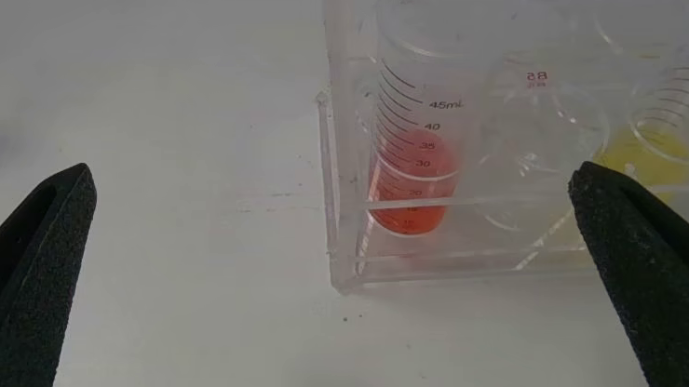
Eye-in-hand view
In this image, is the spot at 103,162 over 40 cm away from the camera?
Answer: no
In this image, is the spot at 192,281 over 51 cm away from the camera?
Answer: no
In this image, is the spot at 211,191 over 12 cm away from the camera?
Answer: yes
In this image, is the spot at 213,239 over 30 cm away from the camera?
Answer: no
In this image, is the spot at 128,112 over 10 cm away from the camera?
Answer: yes
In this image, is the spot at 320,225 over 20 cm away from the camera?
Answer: yes
